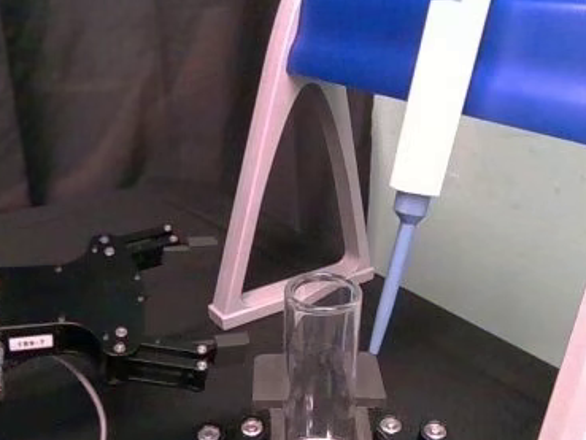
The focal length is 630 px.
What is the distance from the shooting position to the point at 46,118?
72.0 cm

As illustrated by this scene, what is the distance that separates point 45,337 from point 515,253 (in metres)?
0.68

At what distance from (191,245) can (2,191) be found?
427mm

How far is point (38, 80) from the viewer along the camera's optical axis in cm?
69.7

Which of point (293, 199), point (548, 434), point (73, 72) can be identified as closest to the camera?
point (548, 434)

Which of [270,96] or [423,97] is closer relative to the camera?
[423,97]

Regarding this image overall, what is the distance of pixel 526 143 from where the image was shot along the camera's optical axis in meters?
0.79

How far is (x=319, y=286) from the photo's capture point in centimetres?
14.9

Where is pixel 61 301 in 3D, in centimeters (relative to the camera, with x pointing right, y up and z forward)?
(-12.2, -4.2, 32.7)

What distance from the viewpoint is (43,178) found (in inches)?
29.38

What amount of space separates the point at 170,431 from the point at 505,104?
0.936ft

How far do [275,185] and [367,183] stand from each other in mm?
144

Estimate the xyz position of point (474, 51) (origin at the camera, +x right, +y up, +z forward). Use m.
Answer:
(0.094, 0.088, 0.323)

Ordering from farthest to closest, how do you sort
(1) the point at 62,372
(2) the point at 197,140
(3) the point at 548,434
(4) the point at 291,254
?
(2) the point at 197,140, (4) the point at 291,254, (1) the point at 62,372, (3) the point at 548,434

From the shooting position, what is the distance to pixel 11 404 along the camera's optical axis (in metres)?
0.42

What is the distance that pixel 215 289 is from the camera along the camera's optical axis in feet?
1.89

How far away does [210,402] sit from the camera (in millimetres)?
437

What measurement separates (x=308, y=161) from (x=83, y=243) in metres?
0.40

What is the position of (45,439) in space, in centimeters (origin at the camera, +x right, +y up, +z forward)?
(-15.6, -13.8, 39.5)

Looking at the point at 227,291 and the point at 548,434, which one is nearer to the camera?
the point at 548,434

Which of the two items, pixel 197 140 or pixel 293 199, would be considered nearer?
pixel 197 140

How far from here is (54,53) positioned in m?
0.70

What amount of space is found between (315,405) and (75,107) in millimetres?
673
